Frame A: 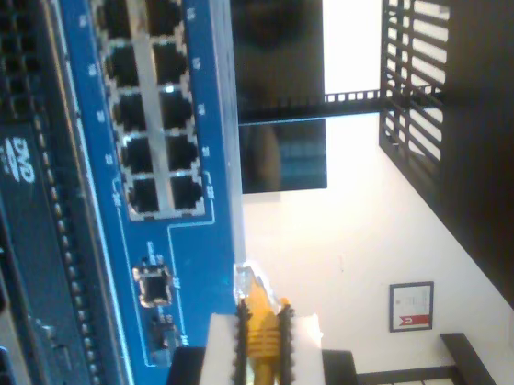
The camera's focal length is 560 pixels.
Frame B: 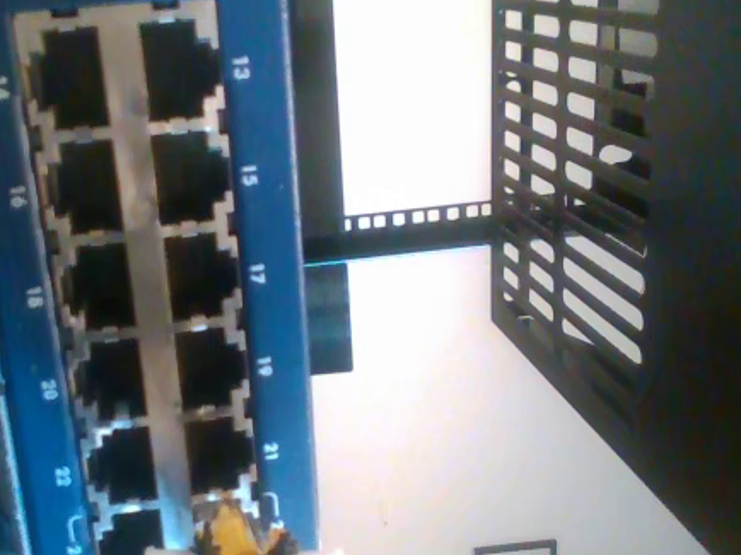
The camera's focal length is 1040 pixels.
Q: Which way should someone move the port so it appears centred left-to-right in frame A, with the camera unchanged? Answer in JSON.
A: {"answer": "right"}
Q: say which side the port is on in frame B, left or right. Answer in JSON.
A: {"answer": "left"}
